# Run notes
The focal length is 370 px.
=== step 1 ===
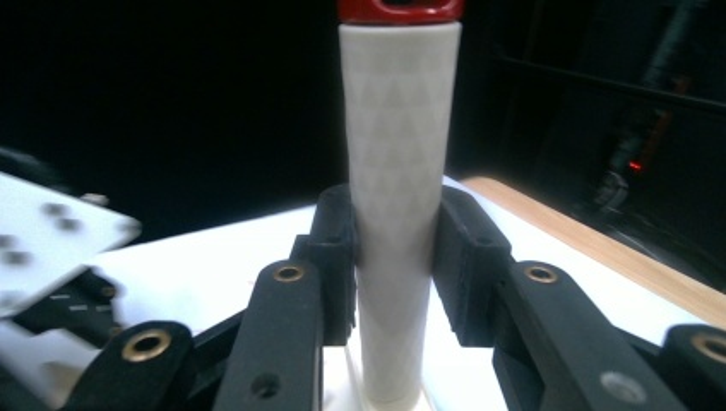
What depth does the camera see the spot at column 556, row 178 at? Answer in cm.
135.4
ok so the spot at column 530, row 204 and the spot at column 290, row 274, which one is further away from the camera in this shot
spot at column 530, row 204
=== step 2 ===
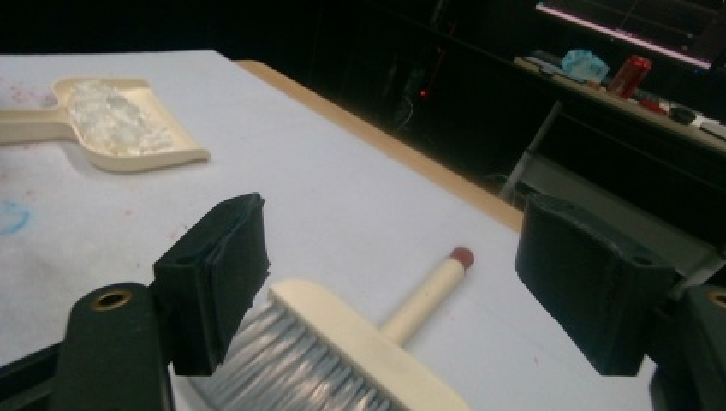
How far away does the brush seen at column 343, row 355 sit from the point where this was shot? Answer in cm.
22.6
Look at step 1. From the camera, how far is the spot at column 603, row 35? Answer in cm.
113.7
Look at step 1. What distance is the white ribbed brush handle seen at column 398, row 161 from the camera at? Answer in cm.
7.9
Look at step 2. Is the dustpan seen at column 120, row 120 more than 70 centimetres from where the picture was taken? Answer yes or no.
no
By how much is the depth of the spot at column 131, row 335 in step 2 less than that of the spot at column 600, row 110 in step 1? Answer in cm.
116.2
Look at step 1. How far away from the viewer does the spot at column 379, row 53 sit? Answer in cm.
6.9
